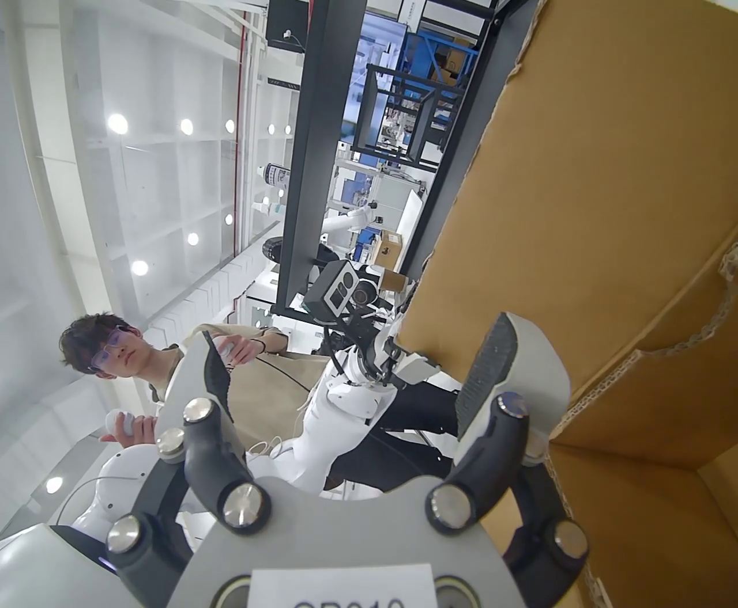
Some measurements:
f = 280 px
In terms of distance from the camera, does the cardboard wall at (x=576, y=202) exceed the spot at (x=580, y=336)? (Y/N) N
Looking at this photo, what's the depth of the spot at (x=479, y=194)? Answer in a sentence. The distance from the camera to the spot at (x=479, y=194) is 152 millimeters.
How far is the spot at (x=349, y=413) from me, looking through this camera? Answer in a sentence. The distance between the lens and the spot at (x=349, y=413) is 408 millimeters.
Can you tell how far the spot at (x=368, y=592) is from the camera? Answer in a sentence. By my estimate, the spot at (x=368, y=592) is 46 millimeters from the camera.
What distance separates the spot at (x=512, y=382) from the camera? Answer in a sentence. The camera depth at the spot at (x=512, y=382) is 77 millimeters.
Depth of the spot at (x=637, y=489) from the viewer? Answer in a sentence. The distance from the camera to the spot at (x=637, y=489) is 159 millimeters.
